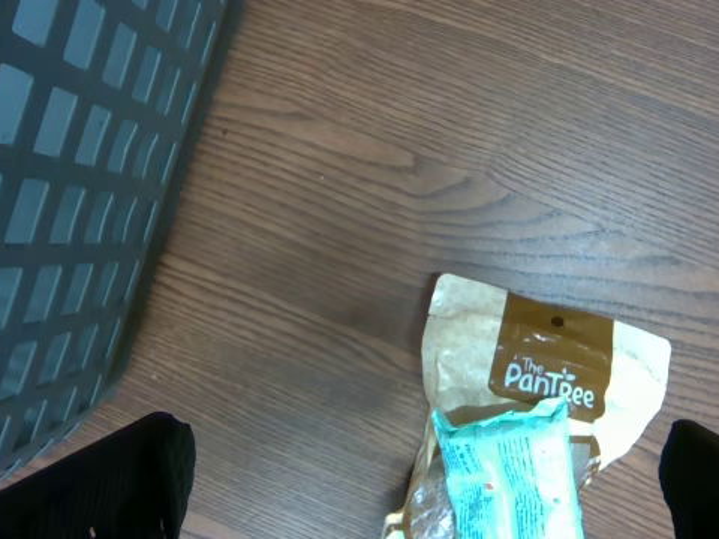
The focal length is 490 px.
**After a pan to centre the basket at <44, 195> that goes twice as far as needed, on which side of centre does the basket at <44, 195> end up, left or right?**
right

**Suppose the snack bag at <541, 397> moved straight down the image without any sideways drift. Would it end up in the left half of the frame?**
no

